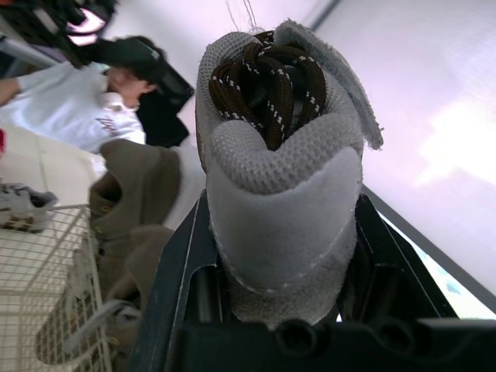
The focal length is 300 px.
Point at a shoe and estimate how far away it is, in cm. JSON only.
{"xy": [283, 197], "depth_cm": 5.5}
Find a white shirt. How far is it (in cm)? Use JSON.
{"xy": [57, 105], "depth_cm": 102.8}
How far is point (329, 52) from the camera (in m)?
0.076
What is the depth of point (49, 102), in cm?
101.6
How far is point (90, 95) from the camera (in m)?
1.081
